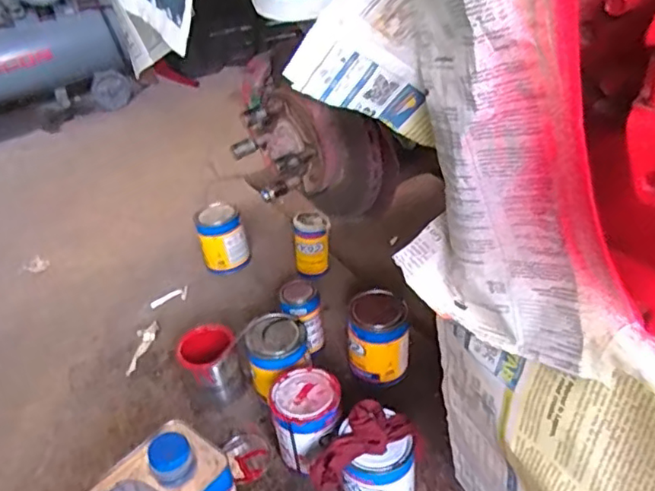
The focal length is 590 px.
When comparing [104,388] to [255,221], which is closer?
[104,388]

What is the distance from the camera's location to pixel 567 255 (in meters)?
0.34

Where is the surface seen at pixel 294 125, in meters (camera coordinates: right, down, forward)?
(-0.041, -0.147, 0.727)

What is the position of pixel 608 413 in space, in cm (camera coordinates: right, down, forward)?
(16.4, 9.8, 35.0)

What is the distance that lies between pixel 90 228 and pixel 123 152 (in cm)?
43.2

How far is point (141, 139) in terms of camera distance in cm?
203.2

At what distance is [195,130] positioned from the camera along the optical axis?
198.1 cm

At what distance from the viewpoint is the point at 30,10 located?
2175mm

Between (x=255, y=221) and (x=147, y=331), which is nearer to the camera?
(x=147, y=331)

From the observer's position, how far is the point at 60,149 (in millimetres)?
2049

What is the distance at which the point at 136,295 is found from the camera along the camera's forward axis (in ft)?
4.36

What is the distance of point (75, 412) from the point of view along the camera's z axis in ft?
3.54

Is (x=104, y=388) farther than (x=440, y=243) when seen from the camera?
Yes

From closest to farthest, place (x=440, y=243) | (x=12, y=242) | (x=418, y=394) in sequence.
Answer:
(x=440, y=243), (x=418, y=394), (x=12, y=242)

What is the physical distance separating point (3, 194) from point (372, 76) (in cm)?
173.1

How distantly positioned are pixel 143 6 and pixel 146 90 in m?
1.98

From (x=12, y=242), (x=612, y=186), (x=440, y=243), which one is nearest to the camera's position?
(x=612, y=186)

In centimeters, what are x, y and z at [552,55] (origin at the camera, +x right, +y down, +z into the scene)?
(10.6, -8.9, 28.2)

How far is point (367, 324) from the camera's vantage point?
987mm

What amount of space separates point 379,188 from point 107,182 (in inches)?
51.74

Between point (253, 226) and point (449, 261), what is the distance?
1144mm

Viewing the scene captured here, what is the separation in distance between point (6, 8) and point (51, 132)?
0.47 metres

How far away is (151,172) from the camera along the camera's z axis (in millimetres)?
1833
